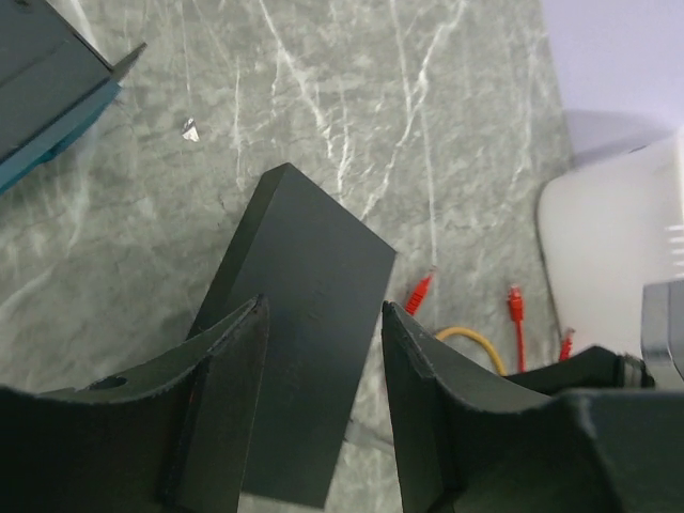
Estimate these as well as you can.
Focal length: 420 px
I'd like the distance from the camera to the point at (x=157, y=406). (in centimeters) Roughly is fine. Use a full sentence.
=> The point at (x=157, y=406) has a depth from the camera of 6 centimetres.
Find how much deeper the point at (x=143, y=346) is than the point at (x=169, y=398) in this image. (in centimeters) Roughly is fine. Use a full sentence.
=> The range offset of the point at (x=143, y=346) beyond the point at (x=169, y=398) is 12 centimetres.
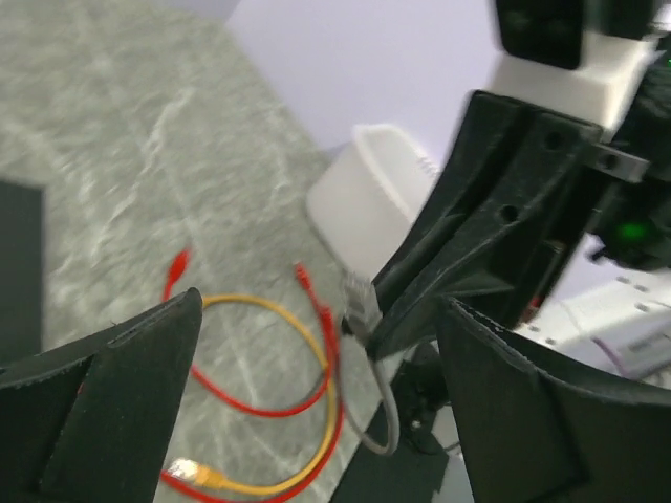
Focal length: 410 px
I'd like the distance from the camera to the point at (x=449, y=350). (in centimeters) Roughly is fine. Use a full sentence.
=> The point at (x=449, y=350) has a depth from the camera of 14 centimetres.
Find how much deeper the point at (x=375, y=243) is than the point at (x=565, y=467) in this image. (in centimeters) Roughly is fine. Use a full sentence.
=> The range offset of the point at (x=375, y=243) beyond the point at (x=565, y=467) is 50 centimetres.
